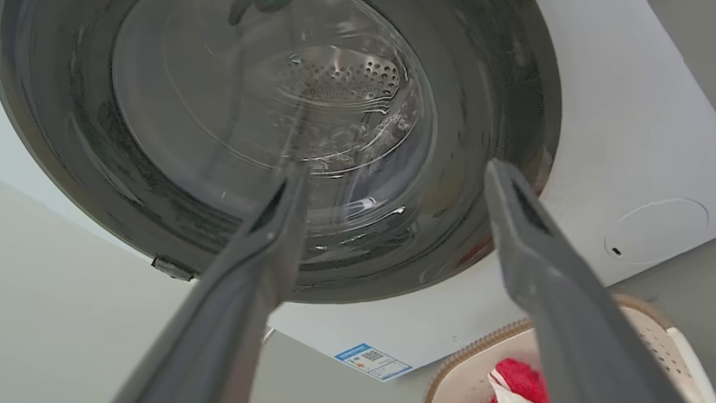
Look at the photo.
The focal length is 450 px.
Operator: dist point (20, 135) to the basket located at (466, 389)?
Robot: 56.6 cm.
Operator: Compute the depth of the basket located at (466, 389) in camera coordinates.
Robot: 58.0 cm.
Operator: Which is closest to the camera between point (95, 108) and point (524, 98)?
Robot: Point (524, 98).
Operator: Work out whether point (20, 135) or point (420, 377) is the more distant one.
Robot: Point (420, 377).
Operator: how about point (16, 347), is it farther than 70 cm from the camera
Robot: Yes.
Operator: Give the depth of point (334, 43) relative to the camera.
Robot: 42.2 cm.
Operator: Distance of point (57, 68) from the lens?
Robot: 39.4 cm.
